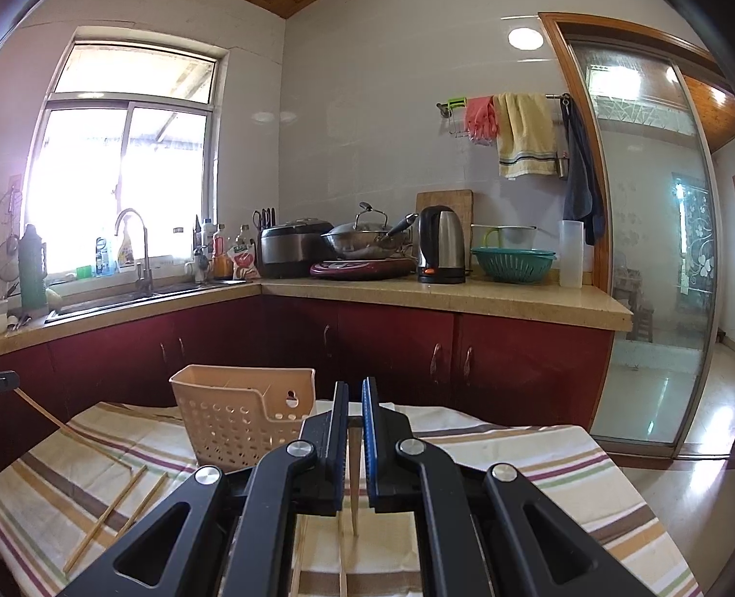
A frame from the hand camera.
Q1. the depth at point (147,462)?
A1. Point (147,462) sits about 305 millimetres away.

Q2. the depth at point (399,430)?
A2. Point (399,430) sits about 91 millimetres away.

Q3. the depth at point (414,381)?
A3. Point (414,381) sits about 730 millimetres away.

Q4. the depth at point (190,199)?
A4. Point (190,199) sits about 1370 millimetres away.

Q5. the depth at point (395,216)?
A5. Point (395,216) sits about 1331 millimetres away.

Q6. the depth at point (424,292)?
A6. Point (424,292) sits about 686 millimetres away.

